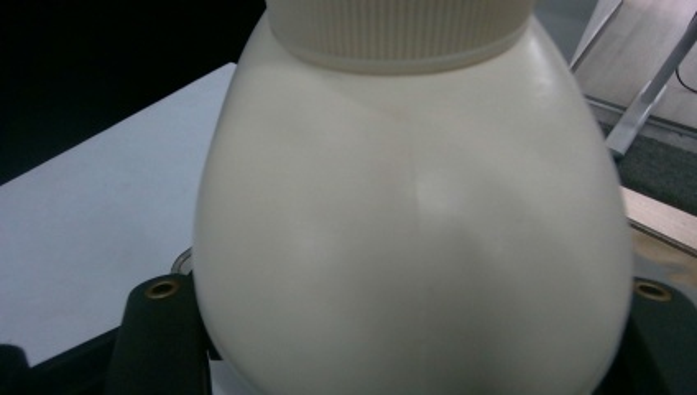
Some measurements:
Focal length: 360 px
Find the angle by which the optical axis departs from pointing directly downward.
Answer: 40°
